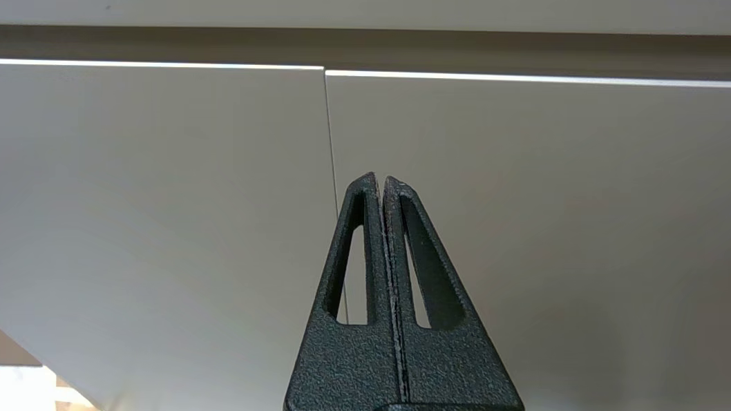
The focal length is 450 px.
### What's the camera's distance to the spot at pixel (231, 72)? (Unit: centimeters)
about 28.5 cm

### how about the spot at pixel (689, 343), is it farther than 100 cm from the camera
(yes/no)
no

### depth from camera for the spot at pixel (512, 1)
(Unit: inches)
about 9.6 in

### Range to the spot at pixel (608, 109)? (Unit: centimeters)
about 27.6 cm

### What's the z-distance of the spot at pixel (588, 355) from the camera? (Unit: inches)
about 18.6 in

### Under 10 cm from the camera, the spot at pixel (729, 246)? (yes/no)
no

